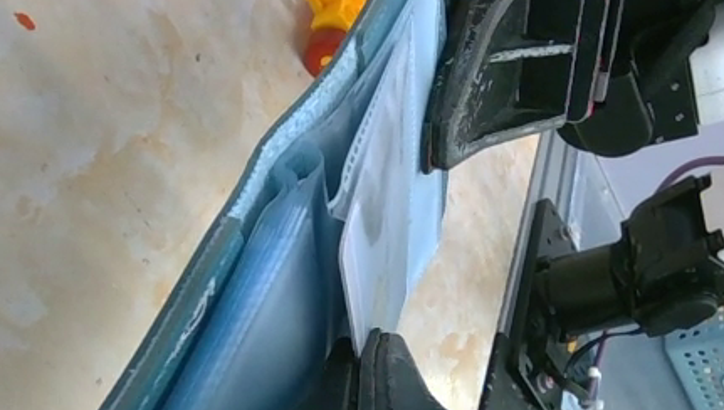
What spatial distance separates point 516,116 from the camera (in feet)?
0.749

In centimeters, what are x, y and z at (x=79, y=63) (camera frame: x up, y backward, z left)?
(5.0, -26.3, 10.0)

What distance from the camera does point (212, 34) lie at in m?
0.329

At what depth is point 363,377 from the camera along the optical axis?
4.68 inches

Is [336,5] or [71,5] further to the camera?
[336,5]

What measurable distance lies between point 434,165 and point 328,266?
6.4 centimetres

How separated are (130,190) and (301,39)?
0.525 feet

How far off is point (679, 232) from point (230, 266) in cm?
43.8

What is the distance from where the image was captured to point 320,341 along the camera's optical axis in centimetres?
12.7

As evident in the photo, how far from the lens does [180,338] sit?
0.099 metres

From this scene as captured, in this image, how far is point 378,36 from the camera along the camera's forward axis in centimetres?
14.5

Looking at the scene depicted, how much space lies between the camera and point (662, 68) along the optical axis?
324 mm

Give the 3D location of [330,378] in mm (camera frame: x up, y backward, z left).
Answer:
(-28, -115, 5)

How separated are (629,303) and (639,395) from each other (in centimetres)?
25.5

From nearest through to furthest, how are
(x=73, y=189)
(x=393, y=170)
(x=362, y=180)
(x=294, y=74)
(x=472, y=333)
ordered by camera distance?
1. (x=362, y=180)
2. (x=393, y=170)
3. (x=73, y=189)
4. (x=294, y=74)
5. (x=472, y=333)

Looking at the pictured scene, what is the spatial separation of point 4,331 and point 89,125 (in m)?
0.081

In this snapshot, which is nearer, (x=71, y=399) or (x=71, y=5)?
(x=71, y=399)

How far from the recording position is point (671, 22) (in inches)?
12.45

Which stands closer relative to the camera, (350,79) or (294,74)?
(350,79)

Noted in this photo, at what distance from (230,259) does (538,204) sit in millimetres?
541

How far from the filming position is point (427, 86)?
0.176 m

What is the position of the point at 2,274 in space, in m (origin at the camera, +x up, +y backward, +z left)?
(-0.021, -0.214, 0.106)

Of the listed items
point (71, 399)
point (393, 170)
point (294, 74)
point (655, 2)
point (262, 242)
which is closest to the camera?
point (262, 242)
